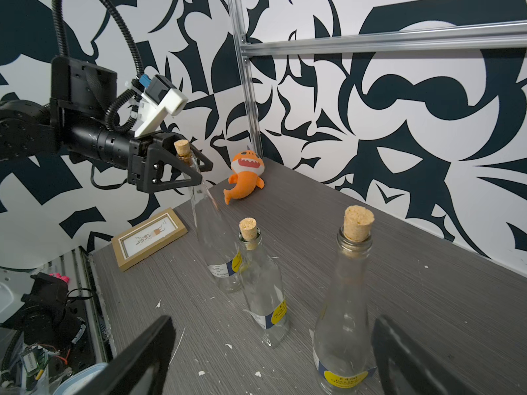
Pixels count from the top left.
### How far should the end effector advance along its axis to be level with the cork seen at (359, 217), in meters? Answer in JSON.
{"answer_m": 0.084}

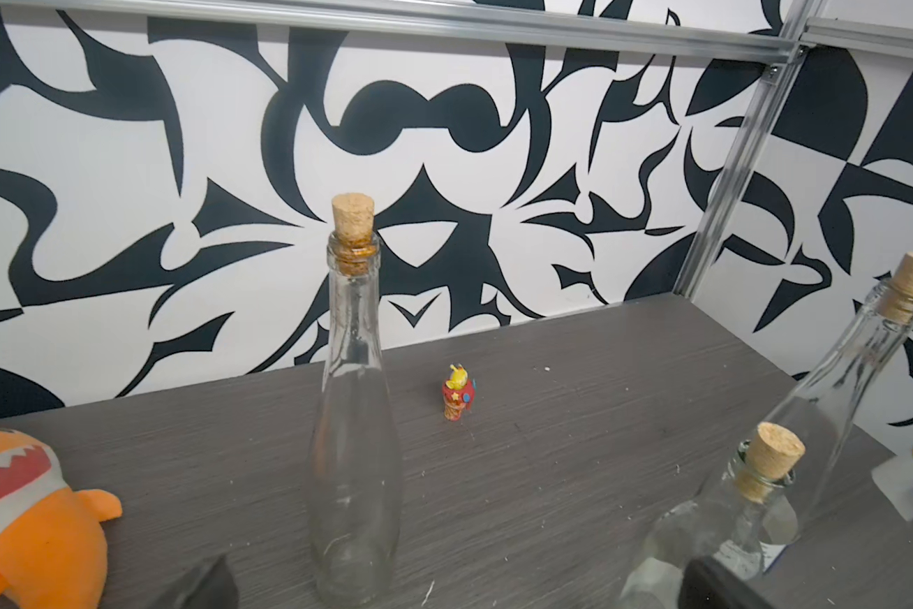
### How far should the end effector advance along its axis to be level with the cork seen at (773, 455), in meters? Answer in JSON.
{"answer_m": 0.122}

